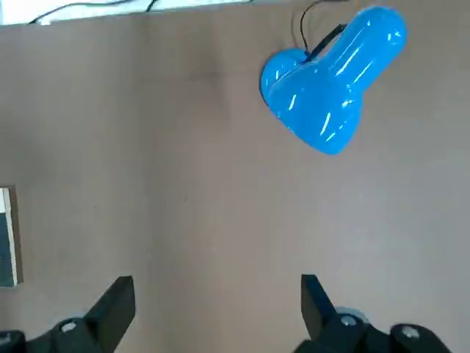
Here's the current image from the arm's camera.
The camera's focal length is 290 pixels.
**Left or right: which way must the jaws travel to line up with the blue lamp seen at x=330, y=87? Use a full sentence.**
The lateral correction needed for the blue lamp seen at x=330, y=87 is to the right.

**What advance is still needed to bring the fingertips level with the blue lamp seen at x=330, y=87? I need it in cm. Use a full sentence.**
Moving straight along its axis, the tool tip reaches the level of the blue lamp seen at x=330, y=87 after 12.5 cm.

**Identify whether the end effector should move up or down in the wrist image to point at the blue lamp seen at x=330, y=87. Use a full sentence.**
In the wrist camera frame, the gripper points at the blue lamp seen at x=330, y=87 by going up.

